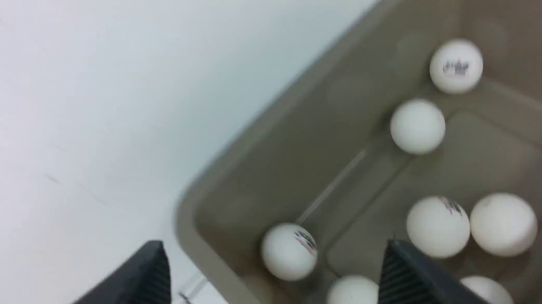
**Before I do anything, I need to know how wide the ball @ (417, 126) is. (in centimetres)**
Probably around 4.0 cm.

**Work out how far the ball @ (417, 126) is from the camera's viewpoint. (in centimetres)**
It's roughly 35.0 cm from the lens.

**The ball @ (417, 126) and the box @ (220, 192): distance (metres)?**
~0.156 m

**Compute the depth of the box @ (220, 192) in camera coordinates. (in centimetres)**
Maybe 30.9 cm.

